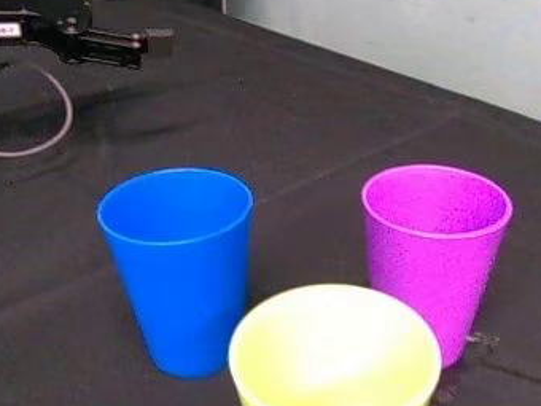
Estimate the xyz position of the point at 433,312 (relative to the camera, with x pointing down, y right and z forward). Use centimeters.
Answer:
(4.7, 7.0, 26.1)

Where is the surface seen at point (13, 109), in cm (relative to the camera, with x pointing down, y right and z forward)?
(-8.2, -22.7, 58.9)

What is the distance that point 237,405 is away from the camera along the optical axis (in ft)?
0.901

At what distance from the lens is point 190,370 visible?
0.286 m

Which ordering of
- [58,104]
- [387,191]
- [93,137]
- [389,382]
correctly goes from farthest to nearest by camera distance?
[58,104] > [93,137] > [387,191] > [389,382]

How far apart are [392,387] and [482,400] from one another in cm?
9.0

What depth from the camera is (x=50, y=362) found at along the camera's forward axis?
305mm

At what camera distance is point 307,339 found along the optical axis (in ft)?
0.690

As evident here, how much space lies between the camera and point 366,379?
21.1cm

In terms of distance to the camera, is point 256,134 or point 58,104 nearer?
point 256,134

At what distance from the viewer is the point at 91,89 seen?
630mm

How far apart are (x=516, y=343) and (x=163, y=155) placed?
1.010 ft

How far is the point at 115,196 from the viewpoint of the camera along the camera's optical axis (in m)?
0.279

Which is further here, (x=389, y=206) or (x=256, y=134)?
(x=256, y=134)

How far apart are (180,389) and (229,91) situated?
0.387m

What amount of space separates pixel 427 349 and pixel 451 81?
0.821 m

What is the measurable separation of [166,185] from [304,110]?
0.988 ft

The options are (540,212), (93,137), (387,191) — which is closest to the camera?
(387,191)

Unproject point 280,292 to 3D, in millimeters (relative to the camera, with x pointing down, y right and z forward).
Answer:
(50, 6, 346)

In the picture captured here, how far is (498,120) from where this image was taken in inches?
21.59

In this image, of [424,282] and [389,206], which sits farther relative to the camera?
[389,206]

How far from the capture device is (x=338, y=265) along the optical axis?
14.40 inches

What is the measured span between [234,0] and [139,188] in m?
1.126
